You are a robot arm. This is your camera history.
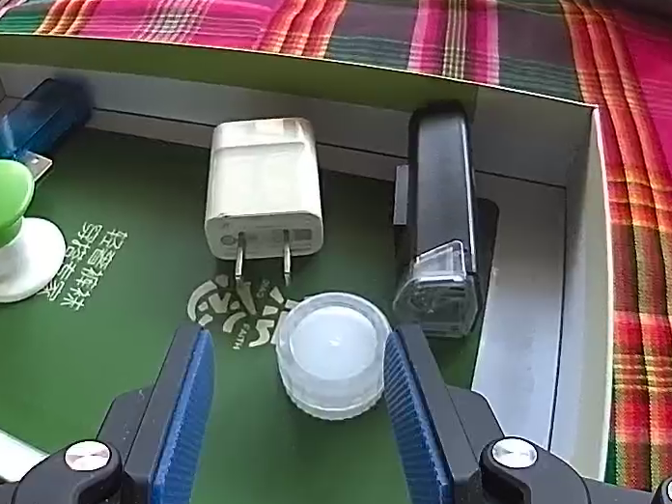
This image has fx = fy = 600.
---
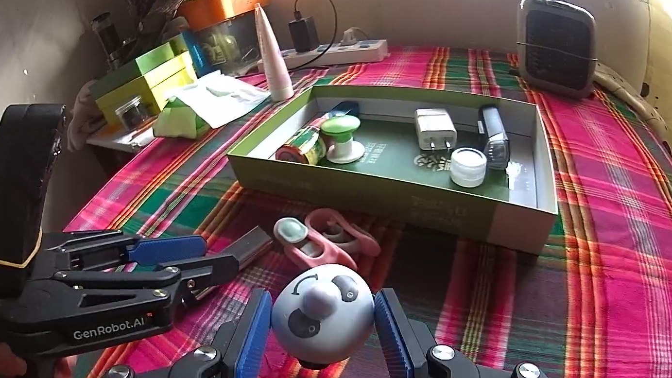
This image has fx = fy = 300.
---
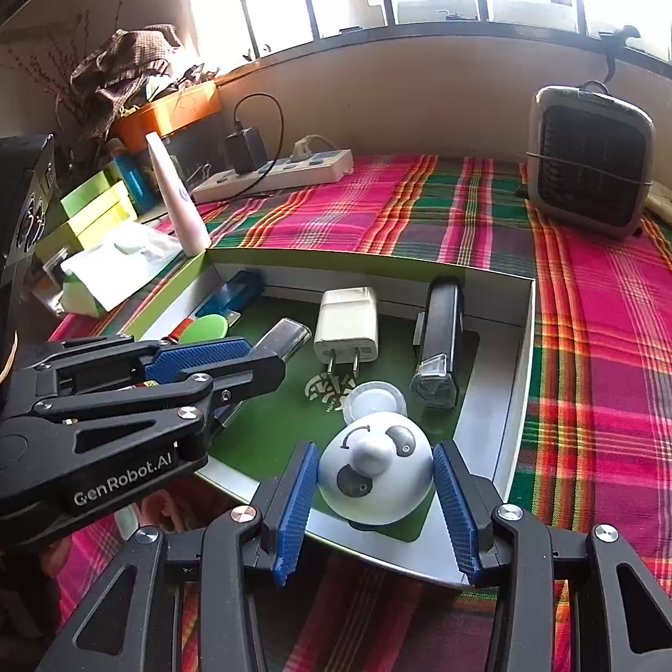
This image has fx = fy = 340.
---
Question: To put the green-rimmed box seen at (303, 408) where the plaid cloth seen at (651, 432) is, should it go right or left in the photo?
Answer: Right.

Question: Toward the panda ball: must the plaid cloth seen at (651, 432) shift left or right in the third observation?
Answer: Left.

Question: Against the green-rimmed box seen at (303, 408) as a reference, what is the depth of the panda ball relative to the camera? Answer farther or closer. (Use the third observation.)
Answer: Closer.

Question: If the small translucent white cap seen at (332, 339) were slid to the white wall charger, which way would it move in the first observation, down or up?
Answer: Up.

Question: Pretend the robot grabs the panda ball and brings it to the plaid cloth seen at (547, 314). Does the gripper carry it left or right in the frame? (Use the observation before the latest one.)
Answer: Right.

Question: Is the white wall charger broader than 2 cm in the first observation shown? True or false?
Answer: True.

